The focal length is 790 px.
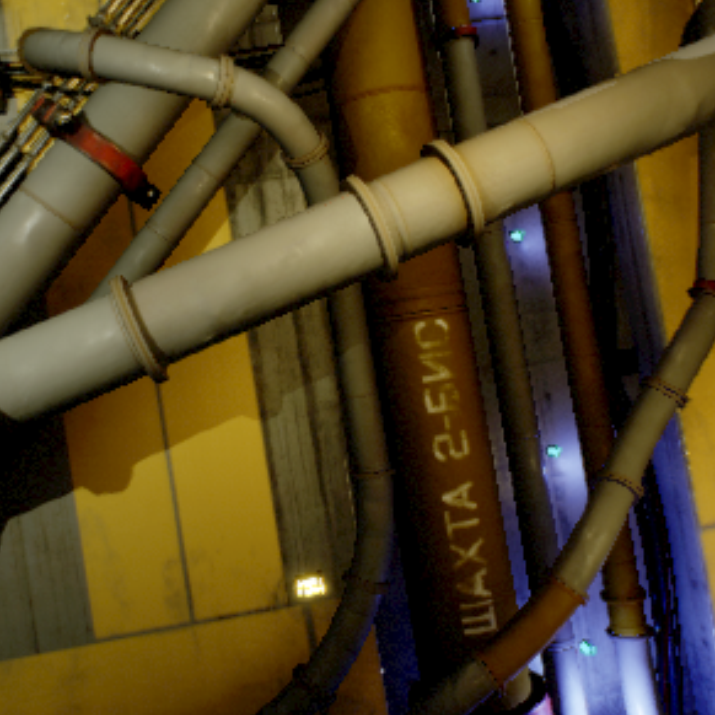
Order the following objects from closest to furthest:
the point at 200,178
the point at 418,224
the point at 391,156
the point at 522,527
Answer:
the point at 418,224, the point at 200,178, the point at 391,156, the point at 522,527

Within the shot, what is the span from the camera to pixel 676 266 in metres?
5.88

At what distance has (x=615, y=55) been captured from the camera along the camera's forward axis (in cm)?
581

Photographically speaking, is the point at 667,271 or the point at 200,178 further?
the point at 667,271

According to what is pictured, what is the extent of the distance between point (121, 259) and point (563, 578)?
3.43 meters

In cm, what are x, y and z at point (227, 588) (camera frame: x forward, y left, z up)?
(538, 90, -156)

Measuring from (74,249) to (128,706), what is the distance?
3.06 metres

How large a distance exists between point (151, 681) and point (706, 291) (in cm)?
458

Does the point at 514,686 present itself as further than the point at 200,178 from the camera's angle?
Yes

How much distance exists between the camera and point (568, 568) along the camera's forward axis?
5114 millimetres

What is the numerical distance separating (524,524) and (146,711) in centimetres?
290

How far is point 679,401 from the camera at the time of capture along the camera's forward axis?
5420mm

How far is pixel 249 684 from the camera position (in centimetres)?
541

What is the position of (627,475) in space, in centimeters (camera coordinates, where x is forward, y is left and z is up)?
(532, -175, -76)

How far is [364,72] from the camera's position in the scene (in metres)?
5.29

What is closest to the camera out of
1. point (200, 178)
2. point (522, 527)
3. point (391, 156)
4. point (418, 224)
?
point (418, 224)

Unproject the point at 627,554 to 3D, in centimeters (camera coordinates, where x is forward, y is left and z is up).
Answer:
(586, -191, -139)

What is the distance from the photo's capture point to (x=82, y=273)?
206 inches

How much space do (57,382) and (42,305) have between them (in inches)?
53.2

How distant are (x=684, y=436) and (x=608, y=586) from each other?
1.21 m

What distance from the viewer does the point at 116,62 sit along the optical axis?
4.40 m

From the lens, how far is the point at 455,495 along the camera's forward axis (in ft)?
17.6

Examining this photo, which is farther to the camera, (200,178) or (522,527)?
(522,527)
